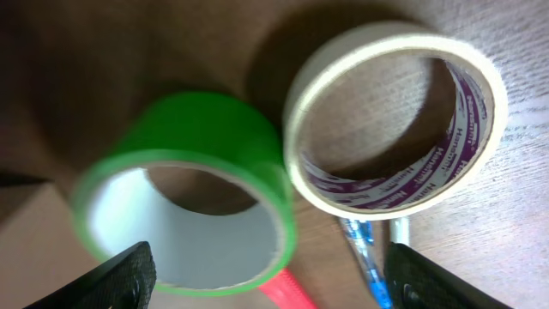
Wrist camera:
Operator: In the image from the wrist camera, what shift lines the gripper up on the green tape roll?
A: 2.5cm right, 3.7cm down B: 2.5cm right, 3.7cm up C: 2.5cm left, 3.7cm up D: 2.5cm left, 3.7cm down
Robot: C
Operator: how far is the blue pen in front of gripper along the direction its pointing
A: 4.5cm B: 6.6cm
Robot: B
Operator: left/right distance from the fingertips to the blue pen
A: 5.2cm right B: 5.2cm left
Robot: A
